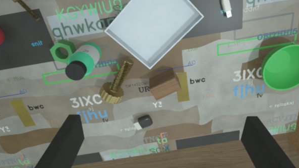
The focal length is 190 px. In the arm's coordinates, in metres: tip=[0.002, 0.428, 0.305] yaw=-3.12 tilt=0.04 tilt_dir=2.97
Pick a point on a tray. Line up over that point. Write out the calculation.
Tray: at (154, 20)
Spot straight below the gripper: (153, 20)
Offset right in the picture: about 0.003 m
Offset up in the picture: about 0.001 m
Picture right, in the arm's axes = (cos(yaw), sin(yaw)) = (cos(-3.12), sin(-3.12)) = (-1.000, -0.022)
Picture up, in the arm's axes = (-sin(yaw), cos(yaw)) = (0.022, -1.000)
Move = offset right * picture right + offset up * picture up = 0.003 * (-1.000, -0.022) + 0.001 * (0.022, -1.000) = (-0.003, -0.001) m
New position = tip + move = (0.002, 0.428) + (-0.003, -0.001) = (-0.001, 0.427) m
Length of the move = sqrt((-0.003)^2 + (-0.001)^2) = 0.003 m
Already lined up (within 0.02 m)? 0.003 < 0.02, so yes
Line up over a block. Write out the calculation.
Block: at (164, 84)
Spot straight below the gripper: (153, 20)
Offset right in the picture: about 0.024 m
Offset up in the picture: about -0.115 m
Picture right, in the arm's axes = (cos(yaw), sin(yaw)) = (cos(-3.12), sin(-3.12)) = (-1.000, -0.022)
Picture up, in the arm's axes = (-sin(yaw), cos(yaw)) = (0.022, -1.000)
Move = offset right * picture right + offset up * picture up = 0.024 * (-1.000, -0.022) + (-0.115) * (0.022, -1.000) = (-0.027, 0.114) m
New position = tip + move = (0.002, 0.428) + (-0.027, 0.114) = (-0.025, 0.542) m
Length of the move = sqrt((-0.027)^2 + 0.114^2) = 0.117 m
Already lined up (within 0.02 m)? 0.117 >= 0.02, so no
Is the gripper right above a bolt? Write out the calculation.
Bolt: at (113, 89)
Spot straight below the gripper: (153, 20)
Offset right in the picture: about -0.079 m
Offset up in the picture: about -0.132 m
Picture right, in the arm's axes = (cos(yaw), sin(yaw)) = (cos(-3.12), sin(-3.12)) = (-1.000, -0.022)
Picture up, in the arm's axes = (-sin(yaw), cos(yaw)) = (0.022, -1.000)
Move = offset right * picture right + offset up * picture up = -0.079 * (-1.000, -0.022) + (-0.132) * (0.022, -1.000) = (0.076, 0.134) m
New position = tip + move = (0.002, 0.428) + (0.076, 0.134) = (0.078, 0.562) m
Length of the move = sqrt(0.076^2 + 0.134^2) = 0.154 m
Lined up (within 0.02 m)? 0.154 >= 0.02, so no
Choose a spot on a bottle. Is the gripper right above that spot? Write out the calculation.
Bottle: at (83, 61)
Spot straight below the gripper: (153, 20)
Offset right in the picture: about -0.115 m
Offset up in the picture: about -0.054 m
Picture right, in the arm's axes = (cos(yaw), sin(yaw)) = (cos(-3.12), sin(-3.12)) = (-1.000, -0.022)
Picture up, in the arm's axes = (-sin(yaw), cos(yaw)) = (0.022, -1.000)
Move = offset right * picture right + offset up * picture up = -0.115 * (-1.000, -0.022) + (-0.054) * (0.022, -1.000) = (0.114, 0.057) m
New position = tip + move = (0.002, 0.428) + (0.114, 0.057) = (0.116, 0.485) m
Length of the move = sqrt(0.114^2 + 0.057^2) = 0.127 m
Lined up (within 0.02 m)? 0.127 >= 0.02, so no
